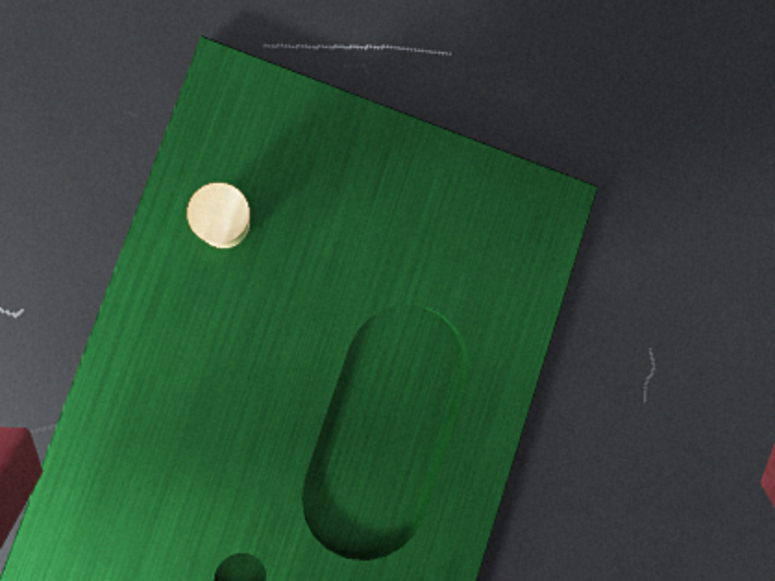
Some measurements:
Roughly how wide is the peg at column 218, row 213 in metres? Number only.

0.011

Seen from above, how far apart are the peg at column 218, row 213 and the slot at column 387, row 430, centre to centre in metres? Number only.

0.059

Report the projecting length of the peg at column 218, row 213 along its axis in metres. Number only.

0.026

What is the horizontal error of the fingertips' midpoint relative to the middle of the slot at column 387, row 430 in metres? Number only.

0.012

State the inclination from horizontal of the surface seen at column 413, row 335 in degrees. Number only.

0

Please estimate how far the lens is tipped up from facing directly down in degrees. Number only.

11

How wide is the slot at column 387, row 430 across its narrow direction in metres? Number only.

0.028

